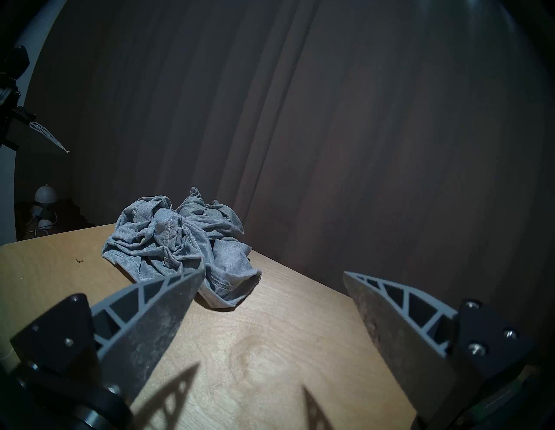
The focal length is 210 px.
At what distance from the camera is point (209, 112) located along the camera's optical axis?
0.99m

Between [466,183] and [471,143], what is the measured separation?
148mm

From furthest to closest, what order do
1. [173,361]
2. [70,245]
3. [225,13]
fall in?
[225,13] > [70,245] > [173,361]

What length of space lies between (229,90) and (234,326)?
102.5 cm

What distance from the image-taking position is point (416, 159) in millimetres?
718

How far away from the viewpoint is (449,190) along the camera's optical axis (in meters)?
0.68

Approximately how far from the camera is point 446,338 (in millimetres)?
52

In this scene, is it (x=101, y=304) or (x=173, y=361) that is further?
(x=173, y=361)

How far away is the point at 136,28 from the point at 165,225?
71.82 inches

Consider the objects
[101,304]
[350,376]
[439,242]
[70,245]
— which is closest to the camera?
[101,304]

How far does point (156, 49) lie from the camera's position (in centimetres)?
107.5

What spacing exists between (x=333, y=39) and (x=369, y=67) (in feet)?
0.63

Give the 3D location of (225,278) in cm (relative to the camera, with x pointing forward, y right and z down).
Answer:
(20.6, -4.8, 6.4)

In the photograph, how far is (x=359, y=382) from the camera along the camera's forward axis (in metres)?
0.17

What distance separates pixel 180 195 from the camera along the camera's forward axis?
110.0 cm

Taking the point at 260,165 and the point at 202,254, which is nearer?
the point at 202,254

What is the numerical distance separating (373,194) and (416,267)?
1.065 ft

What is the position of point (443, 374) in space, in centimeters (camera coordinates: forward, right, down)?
(4.3, 4.5, 4.3)

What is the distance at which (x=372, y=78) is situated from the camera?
2.367 feet

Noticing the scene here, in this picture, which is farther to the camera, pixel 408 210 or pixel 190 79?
pixel 190 79

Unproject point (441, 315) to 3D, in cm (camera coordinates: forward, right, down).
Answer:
(5.9, 5.4, 3.3)

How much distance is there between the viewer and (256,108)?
0.88m

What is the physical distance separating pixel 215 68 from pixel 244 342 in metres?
1.16
